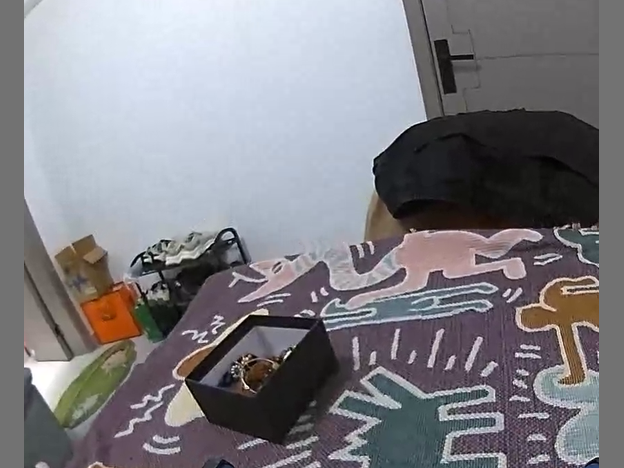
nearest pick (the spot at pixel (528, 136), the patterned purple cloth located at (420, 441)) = The patterned purple cloth located at (420, 441).
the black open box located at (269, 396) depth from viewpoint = 0.34 metres.
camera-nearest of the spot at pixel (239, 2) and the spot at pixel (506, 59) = The spot at pixel (506, 59).
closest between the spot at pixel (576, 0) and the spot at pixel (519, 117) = The spot at pixel (519, 117).
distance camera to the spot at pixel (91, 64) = 2.07 metres.
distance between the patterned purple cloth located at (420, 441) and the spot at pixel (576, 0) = 1.81 metres.
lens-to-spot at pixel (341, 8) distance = 1.65 metres.
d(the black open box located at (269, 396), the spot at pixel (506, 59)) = 1.66 metres.
